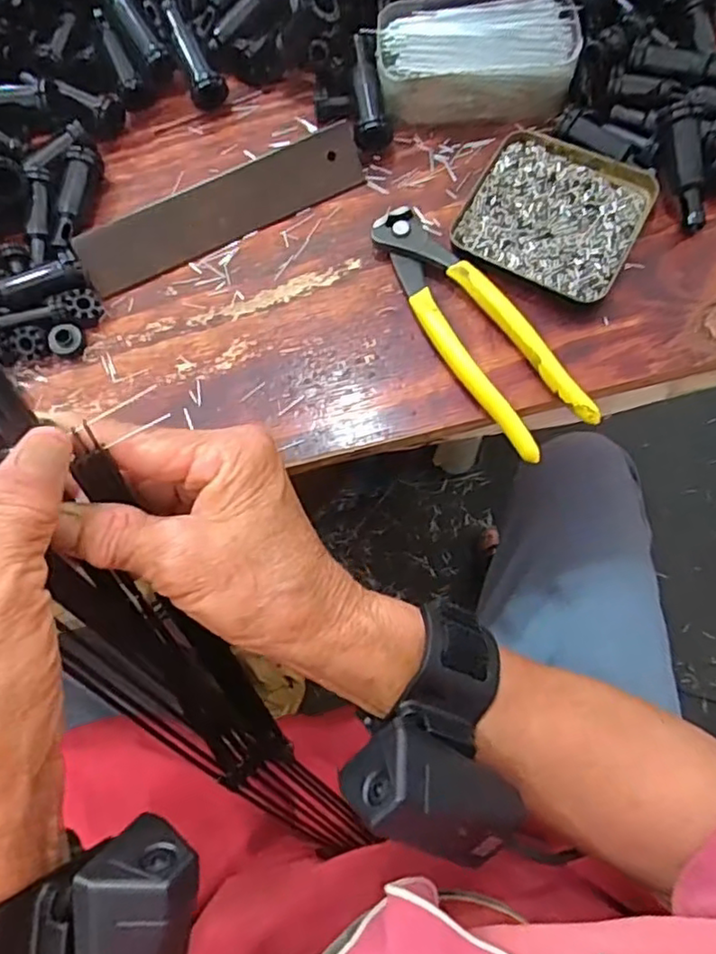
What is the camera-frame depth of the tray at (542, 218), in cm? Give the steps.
Edge pixels: (480, 179), (633, 247)
Real size across the view ~ 9.7 cm
Size in pixels = sqrt((633 - 480)**2 + (247 - 179)**2) = 167 px
Focal length ~ 640 px
Distance from the camera = focal length * real size / size in pixels = 640 * 9.7 / 167 = 37.2 cm
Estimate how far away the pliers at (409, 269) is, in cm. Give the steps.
Edge pixels: (407, 206), (582, 421)
Real size across the view ~ 15.2 cm
Size in pixels = sqrt((582 - 407)**2 + (421 - 206)**2) = 277 px
Distance from the camera = focal length * real size / size in pixels = 640 * 15.2 / 277 = 35.1 cm
